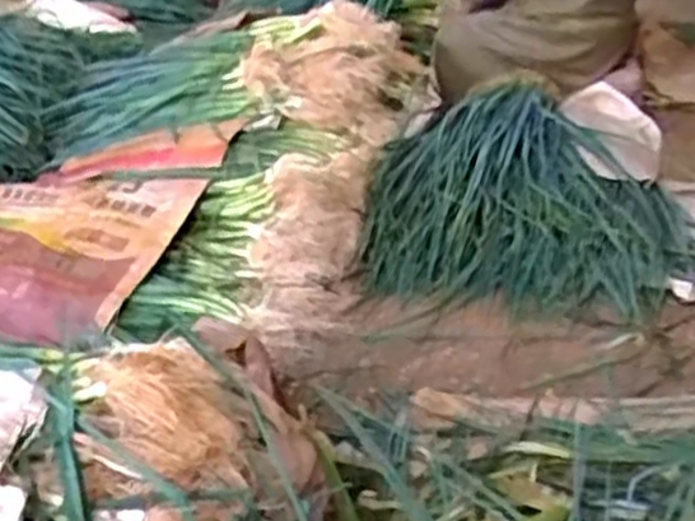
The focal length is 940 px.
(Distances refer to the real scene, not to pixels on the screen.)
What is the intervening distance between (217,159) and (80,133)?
42.2 cm

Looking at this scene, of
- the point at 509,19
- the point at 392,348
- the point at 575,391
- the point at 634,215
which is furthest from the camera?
the point at 509,19

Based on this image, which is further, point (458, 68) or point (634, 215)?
point (458, 68)

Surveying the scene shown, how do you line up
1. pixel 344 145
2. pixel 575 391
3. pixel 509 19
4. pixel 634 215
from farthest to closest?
pixel 509 19 > pixel 344 145 > pixel 634 215 > pixel 575 391

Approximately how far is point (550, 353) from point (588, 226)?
38.0 cm

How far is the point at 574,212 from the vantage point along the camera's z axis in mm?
1875

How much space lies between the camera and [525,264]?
1831mm

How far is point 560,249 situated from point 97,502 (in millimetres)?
1310

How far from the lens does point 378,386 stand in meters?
1.54

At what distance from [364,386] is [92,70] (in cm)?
115.0

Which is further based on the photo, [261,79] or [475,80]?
[475,80]

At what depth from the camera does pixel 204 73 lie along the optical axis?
202.0 centimetres

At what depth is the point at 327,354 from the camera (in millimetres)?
1634

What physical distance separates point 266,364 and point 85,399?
24.03 inches

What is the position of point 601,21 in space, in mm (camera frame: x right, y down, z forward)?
(680, -640, 2573)

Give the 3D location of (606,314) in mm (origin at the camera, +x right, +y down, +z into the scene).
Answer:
(460, 95, 1688)

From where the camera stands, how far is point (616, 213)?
187.7 cm

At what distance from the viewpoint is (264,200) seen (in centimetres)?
178.8

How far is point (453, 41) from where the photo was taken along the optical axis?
251.4cm

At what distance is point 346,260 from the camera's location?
6.037ft

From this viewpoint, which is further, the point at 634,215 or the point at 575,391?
the point at 634,215

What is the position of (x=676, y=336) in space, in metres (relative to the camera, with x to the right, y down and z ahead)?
(0.554, 0.129, 1.603)

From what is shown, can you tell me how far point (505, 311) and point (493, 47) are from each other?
3.337ft
